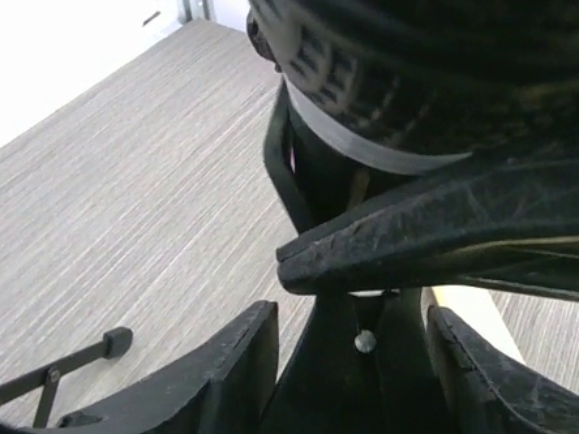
line length the surface at column 58, row 332 to the surface at column 468, row 376: 32 centimeters.
line length the surface at column 39, row 346 to the surface at column 558, row 179: 36 centimeters.
line length the surface at column 116, row 170 to the surface at column 95, row 164: 2 centimeters.
sensor-to-surface at column 39, row 346 distance: 36 centimeters.
